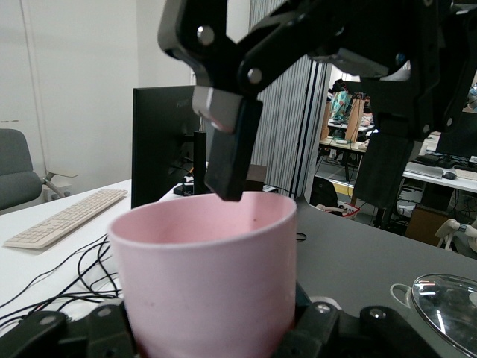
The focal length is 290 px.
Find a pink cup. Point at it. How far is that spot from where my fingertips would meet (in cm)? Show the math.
Where the fingertips would meet: at (222, 291), depth ≈ 16.4 cm
Pink cup: at (204, 275), depth ≈ 8.0 cm
Ahead = object depth − fingertip depth = 8.0 − 16.4 = -8.4 cm
Right of the fingertips ≈ 0.0 cm
Down from the fingertips ≈ -3.6 cm
Distance = √(ahead² + right² + down²) = √((-8.4)² + 0.0² + (-3.6)²) = 9.1 cm
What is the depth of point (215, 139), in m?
0.136
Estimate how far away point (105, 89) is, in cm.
228.2
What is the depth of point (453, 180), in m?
1.914
